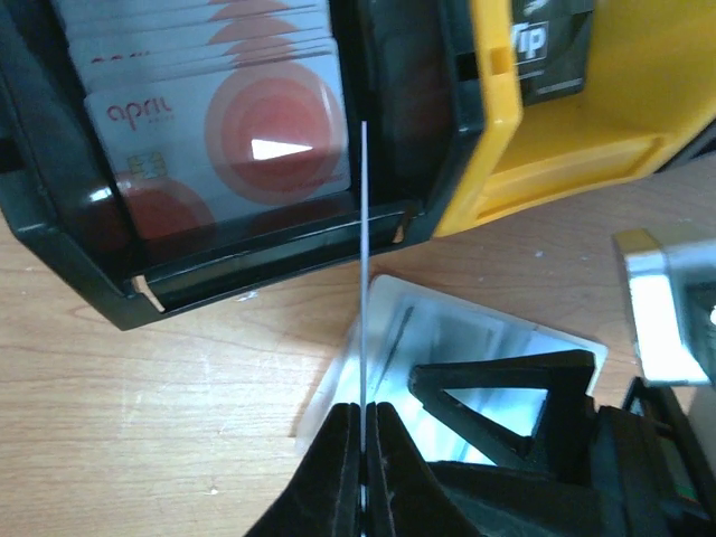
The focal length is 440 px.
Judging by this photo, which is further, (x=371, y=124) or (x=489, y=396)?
(x=489, y=396)

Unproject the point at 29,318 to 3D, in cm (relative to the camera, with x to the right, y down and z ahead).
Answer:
(-12.3, 1.8, 16.4)

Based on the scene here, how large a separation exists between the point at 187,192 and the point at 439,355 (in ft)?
0.461

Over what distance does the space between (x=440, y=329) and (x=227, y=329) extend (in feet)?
0.337

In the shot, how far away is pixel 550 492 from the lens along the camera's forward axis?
0.372 ft

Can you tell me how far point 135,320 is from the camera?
14.4 cm

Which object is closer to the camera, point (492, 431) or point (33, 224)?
point (33, 224)

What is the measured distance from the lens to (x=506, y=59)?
4.71 inches

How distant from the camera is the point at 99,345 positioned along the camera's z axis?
17.4 cm

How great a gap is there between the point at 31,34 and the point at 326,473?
0.133 meters

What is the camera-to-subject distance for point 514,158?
0.172 meters

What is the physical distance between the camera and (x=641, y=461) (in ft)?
0.408

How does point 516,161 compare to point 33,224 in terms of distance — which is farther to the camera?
point 516,161

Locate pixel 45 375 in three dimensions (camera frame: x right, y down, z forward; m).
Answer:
(-0.121, 0.041, 0.169)

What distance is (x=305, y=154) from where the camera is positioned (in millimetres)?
169

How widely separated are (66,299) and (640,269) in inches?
7.72

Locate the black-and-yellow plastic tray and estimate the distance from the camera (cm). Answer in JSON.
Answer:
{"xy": [281, 255], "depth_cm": 15.0}

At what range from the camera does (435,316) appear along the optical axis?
0.219m
